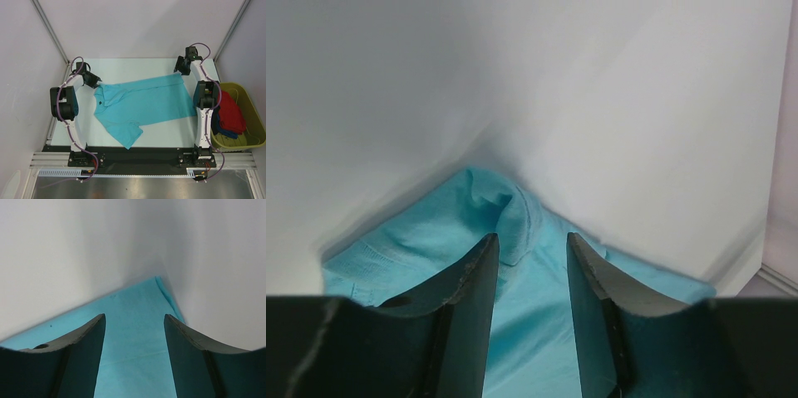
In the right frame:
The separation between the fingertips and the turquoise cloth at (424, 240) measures 5.3 cm.
